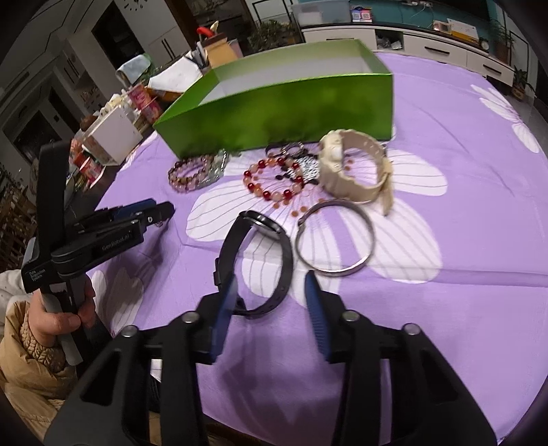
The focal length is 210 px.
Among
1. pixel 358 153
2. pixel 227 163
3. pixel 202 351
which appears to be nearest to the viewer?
pixel 202 351

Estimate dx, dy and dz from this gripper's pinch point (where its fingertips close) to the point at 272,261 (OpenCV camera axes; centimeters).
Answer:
(0.0, -0.8, 2.4)

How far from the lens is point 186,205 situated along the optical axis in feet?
0.719

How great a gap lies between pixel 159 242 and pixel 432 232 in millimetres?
254

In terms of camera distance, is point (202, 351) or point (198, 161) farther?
point (198, 161)

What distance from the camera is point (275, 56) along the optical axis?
27.8cm

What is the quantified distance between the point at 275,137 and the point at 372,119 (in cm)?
10.2

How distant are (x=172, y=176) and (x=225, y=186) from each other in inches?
3.52

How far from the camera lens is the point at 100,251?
11.7 centimetres

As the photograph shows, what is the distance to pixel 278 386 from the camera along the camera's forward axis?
0.104 m

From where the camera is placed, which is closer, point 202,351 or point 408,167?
point 202,351

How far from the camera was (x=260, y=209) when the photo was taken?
184 millimetres

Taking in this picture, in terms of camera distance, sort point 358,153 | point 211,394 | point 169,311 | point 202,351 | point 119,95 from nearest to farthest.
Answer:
point 202,351
point 211,394
point 169,311
point 358,153
point 119,95

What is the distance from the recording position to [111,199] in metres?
0.311

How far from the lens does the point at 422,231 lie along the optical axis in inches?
4.96

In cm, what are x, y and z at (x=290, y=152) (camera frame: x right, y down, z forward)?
(2.1, -7.5, 21.4)

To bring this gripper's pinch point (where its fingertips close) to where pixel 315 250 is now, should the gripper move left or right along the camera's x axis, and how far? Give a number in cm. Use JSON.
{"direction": "right", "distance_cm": 3.1}

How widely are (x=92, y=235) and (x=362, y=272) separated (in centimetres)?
19.4

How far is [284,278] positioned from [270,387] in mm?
75

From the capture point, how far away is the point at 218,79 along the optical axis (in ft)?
1.090

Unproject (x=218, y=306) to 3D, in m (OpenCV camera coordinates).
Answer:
(-0.024, 0.038, 0.089)

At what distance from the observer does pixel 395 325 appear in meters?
0.102

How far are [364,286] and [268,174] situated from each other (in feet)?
0.444

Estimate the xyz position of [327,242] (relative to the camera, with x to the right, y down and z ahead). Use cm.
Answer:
(4.1, 1.4, 14.8)

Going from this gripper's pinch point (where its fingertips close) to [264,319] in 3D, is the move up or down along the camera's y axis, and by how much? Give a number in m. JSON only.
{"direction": "down", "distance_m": 0.029}

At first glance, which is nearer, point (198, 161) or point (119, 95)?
point (198, 161)

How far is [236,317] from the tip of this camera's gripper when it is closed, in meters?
0.041
